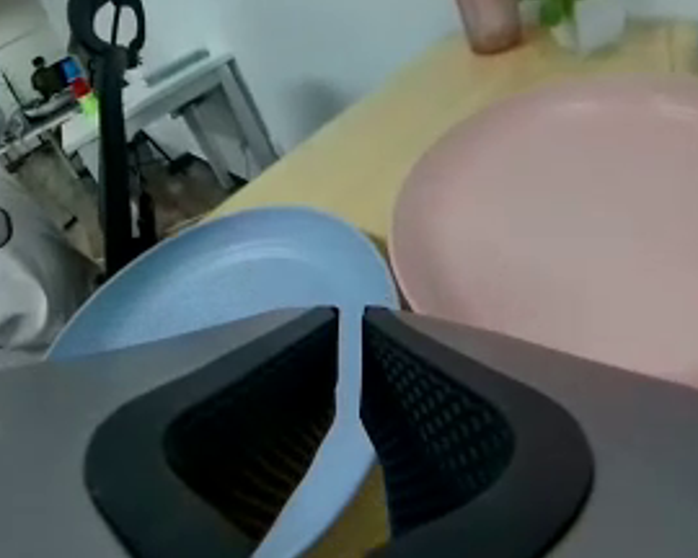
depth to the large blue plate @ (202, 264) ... 0.293 m.
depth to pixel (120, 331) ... 0.266 m.
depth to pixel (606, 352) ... 0.173 m.
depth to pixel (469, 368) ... 0.086 m.
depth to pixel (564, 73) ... 0.314 m.
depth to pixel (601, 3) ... 0.266 m.
